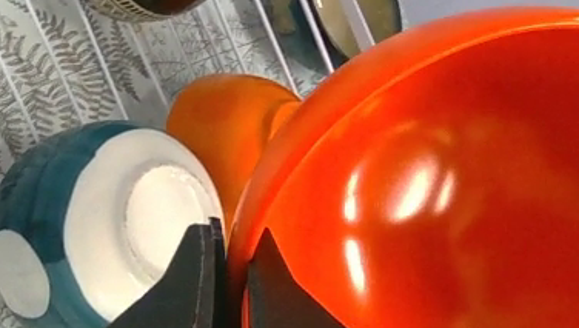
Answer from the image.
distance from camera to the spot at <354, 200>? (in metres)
0.169 metres
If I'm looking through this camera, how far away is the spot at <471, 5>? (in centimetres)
72.8 centimetres
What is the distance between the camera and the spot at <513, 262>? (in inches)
6.9 inches
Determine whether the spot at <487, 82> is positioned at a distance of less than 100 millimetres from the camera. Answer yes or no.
no
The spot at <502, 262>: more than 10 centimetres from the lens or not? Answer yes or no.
yes
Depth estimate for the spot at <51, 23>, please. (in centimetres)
37.0 centimetres
